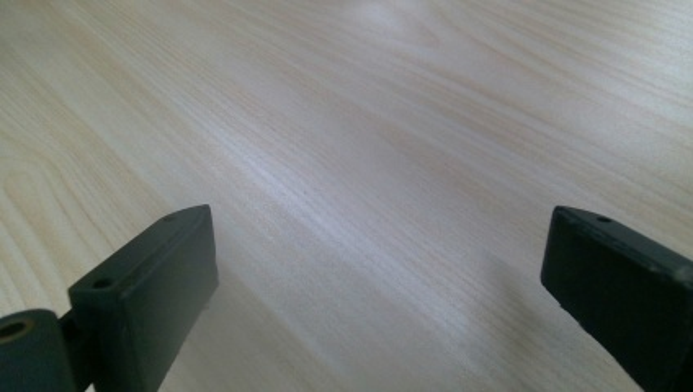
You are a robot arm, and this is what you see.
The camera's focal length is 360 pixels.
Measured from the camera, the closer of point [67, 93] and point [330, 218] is point [330, 218].
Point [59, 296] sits 0.117 m from the camera.
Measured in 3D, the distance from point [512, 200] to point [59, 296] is 0.157 m.
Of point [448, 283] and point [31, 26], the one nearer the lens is point [448, 283].
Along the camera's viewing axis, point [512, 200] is 0.123 m out.
